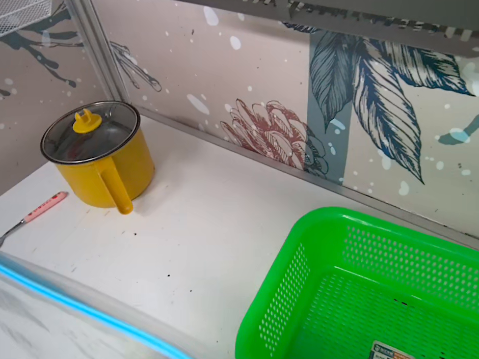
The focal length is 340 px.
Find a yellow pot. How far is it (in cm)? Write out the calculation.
Position in the image: (96, 148)
Endpoints: (69, 185), (140, 129)
Size in pixels = sqrt((140 - 69)^2 + (185 - 129)^2) = 90 px
True size ≈ 15.4 cm
Distance = focal length * true size / size in pixels = 340 * 15.4 / 90 = 58.2 cm
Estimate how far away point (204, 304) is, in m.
0.523
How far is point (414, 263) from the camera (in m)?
0.473
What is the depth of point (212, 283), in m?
0.545
